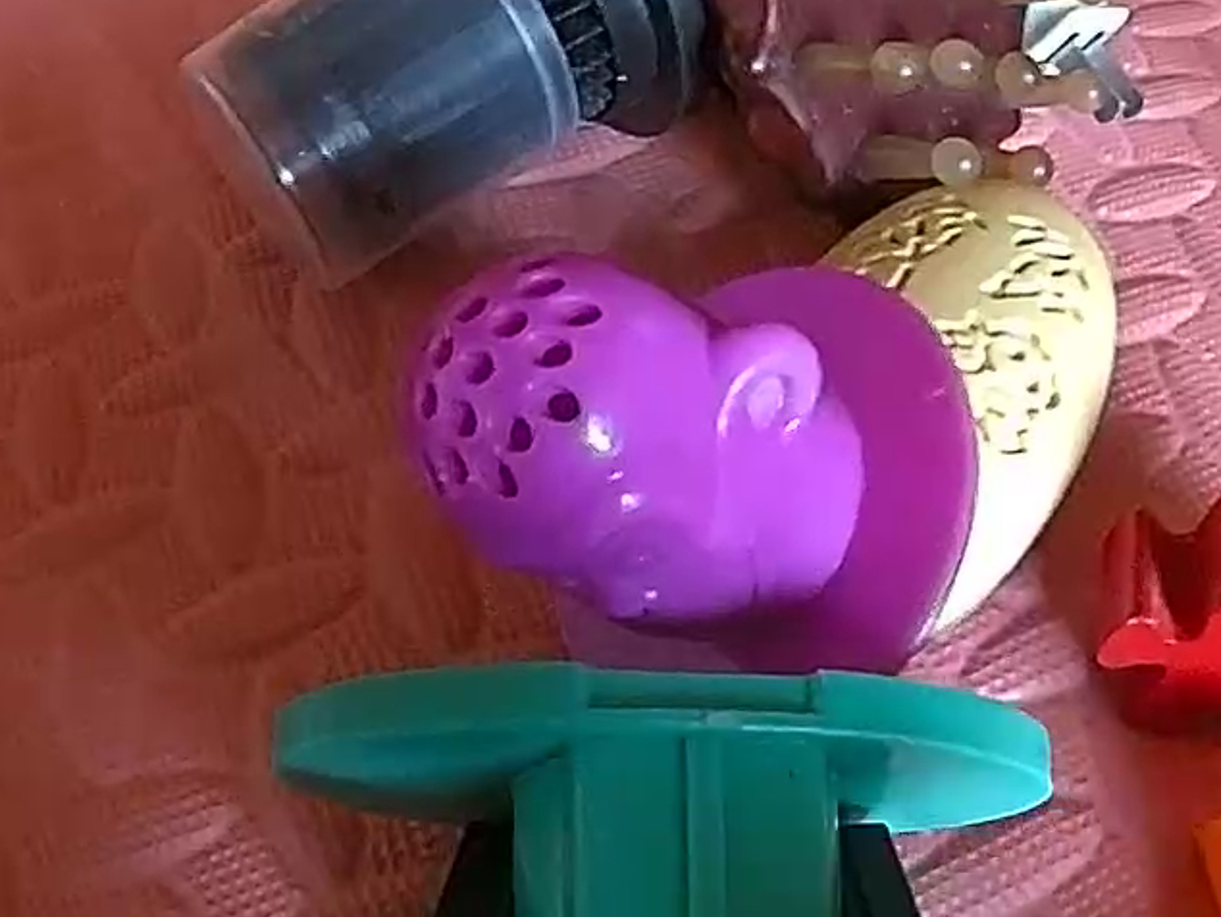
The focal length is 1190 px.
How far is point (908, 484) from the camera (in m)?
0.116
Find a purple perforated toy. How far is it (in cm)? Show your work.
Location: (736, 478)
Opposite edges: (415, 453), (973, 478)
Size in the image = √((973 - 415)² + (478 - 453)²) = 559 px
Real size ≈ 5.5 cm
Distance = focal length × real size / size in the image = 1190 × 5.5 / 559 = 11.7 cm
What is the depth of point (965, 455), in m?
0.118
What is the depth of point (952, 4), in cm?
15.2
